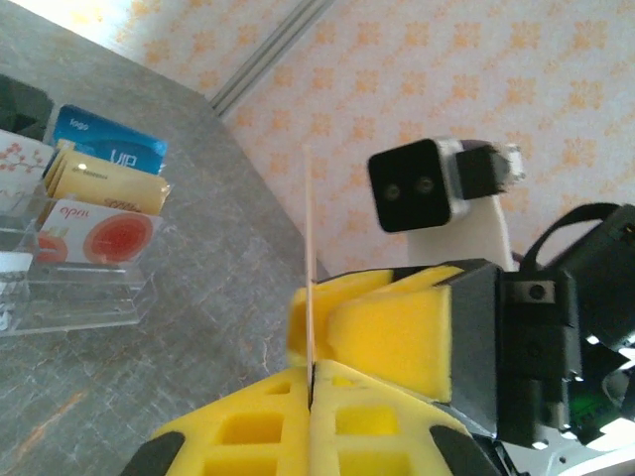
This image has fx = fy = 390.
The camera depth at point (498, 159) is 18 cm.
The camera depth at point (213, 140) is 74 cm.
The camera depth at point (26, 424) is 23 cm.
The camera depth at point (457, 399) is 11 cm.
